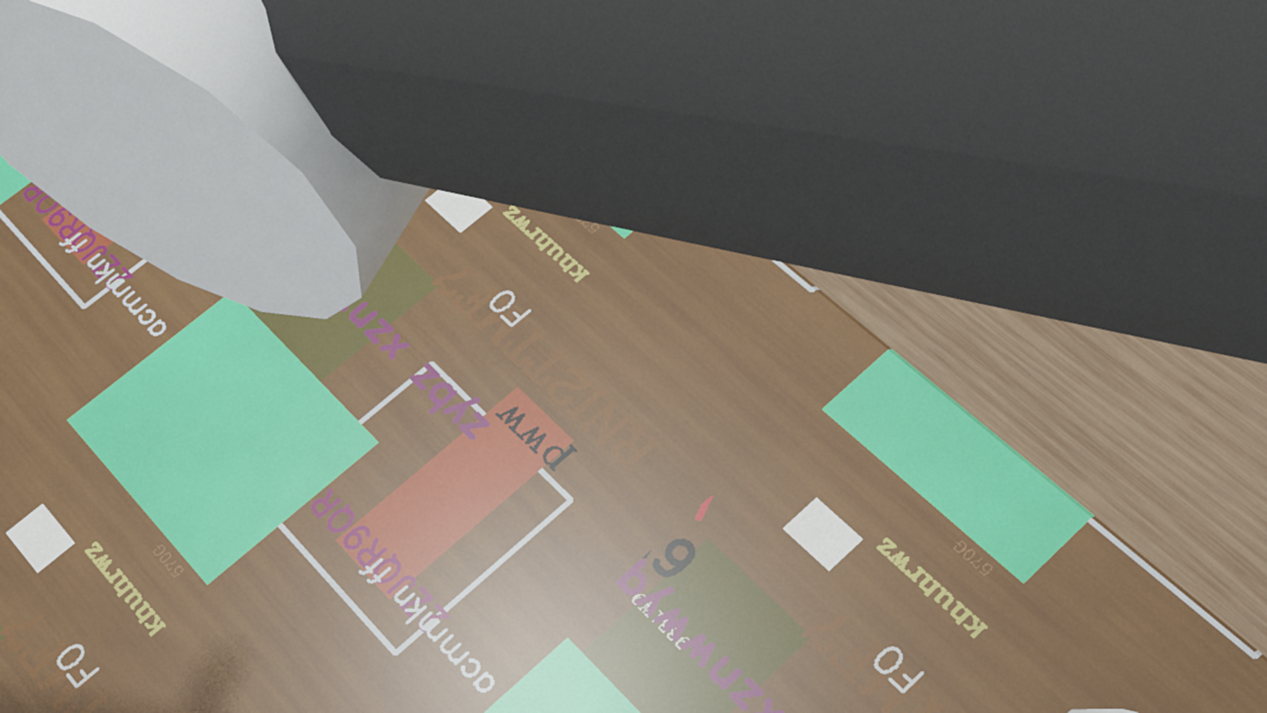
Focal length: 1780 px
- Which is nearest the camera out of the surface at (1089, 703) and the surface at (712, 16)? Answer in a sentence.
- Pretty sure it's the surface at (712, 16).
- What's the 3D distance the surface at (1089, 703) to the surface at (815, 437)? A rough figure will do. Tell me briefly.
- 12 cm or so.
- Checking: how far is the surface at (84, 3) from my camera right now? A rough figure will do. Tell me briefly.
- 23 cm from the camera.
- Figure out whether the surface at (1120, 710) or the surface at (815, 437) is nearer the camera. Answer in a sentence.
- It's the surface at (1120, 710).
